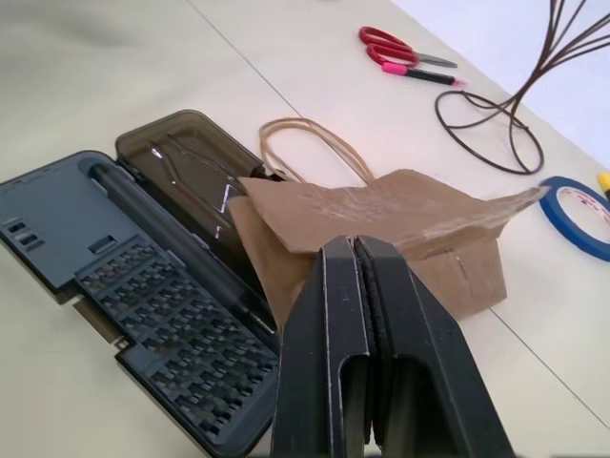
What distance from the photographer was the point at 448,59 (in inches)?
24.47

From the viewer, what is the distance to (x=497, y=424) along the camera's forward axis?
0.05 m

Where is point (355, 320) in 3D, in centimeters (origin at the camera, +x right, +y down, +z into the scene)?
(0.9, 1.6, 6.4)

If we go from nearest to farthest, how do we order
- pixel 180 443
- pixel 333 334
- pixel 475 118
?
pixel 333 334
pixel 180 443
pixel 475 118

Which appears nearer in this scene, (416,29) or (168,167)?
(168,167)

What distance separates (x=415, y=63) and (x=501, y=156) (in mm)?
194

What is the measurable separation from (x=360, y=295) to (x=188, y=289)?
0.17 meters

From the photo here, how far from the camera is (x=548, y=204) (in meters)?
0.45

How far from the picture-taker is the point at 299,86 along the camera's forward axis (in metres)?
0.45

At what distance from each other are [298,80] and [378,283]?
16.95 inches

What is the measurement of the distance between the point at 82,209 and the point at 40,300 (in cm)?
5.9

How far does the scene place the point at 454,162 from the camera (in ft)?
1.50

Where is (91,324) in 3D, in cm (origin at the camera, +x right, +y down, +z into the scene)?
(-11.1, 5.1, 19.7)

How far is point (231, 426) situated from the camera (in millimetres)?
183

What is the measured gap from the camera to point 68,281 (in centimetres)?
20.1

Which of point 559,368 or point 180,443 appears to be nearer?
point 180,443

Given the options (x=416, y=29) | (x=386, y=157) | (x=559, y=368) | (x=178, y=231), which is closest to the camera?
(x=178, y=231)

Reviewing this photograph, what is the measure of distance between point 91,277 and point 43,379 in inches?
2.14

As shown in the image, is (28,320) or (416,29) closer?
(28,320)

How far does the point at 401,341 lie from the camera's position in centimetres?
6.0

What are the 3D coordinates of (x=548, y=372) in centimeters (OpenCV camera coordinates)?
(20.3, 11.8, 30.5)

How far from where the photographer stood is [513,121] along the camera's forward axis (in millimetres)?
563

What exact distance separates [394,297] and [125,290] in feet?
0.60
